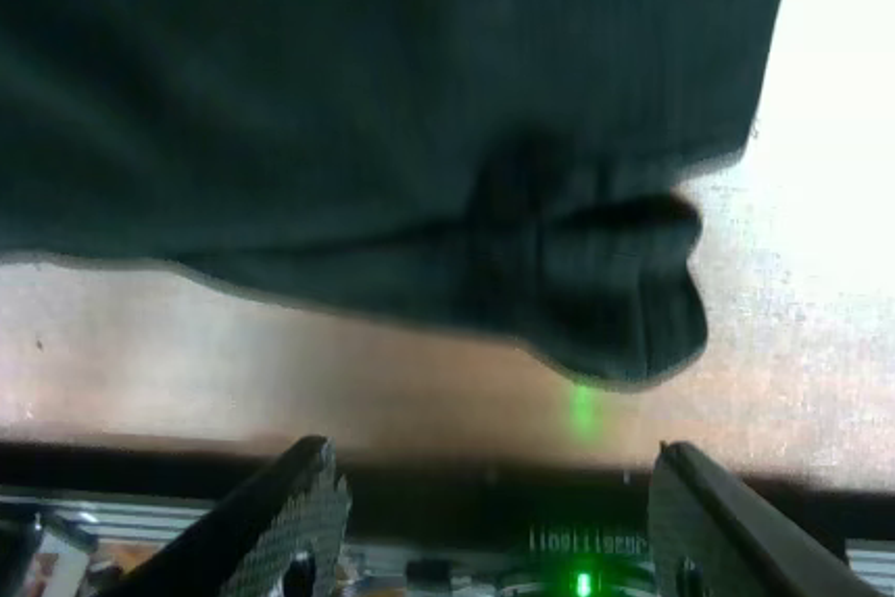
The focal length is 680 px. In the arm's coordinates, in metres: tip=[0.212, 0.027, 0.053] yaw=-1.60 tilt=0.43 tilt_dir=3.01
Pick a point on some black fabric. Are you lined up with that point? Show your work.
Black fabric: pixel (347, 78)
Where the gripper would land: (512, 171)
Gap right in the picture ≈ -0.030 m
Gap up in the picture ≈ 0.020 m
Picture right, in the arm's axes = (cos(yaw), sin(yaw)) = (cos(-1.60), sin(-1.60)) = (-0.029, -1.000)
Picture up, in the arm's axes = (-sin(yaw), cos(yaw)) = (1.000, -0.029)
Move = gap right × picture right + gap up × picture up = -0.030 × (-0.029, -1.000) + 0.020 × (1.000, -0.029) = (0.021, 0.029) m
Target = tip + move = (0.212, 0.027) + (0.021, 0.029) = (0.233, 0.056) m
Distance to move = √(0.021² + 0.029²) = 0.036 m
Lined up (within 0.02 m)? 0.036 ≥ 0.02, so no
